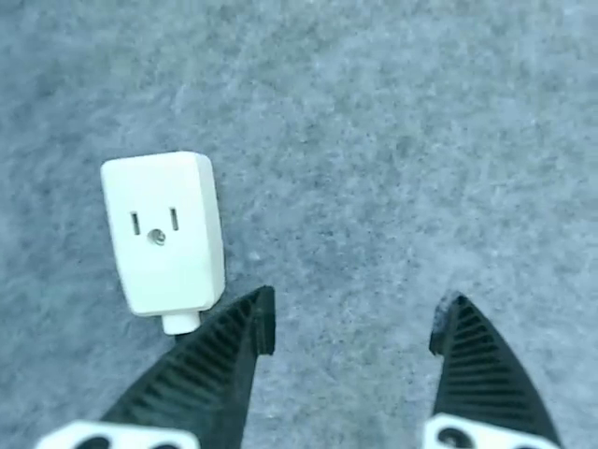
Query: Estimate the true distance between point (500, 108) and point (291, 294).
Result: ~93 mm
Query: Where along the depth axis is point (262, 63), counting from the camera?
Result: ~139 mm
Query: Estimate how far point (354, 62) lies from point (262, 63) in the physical scene.
Result: ~30 mm
Query: How far into the scene is point (500, 108), counting from the camera?
Result: ~138 mm
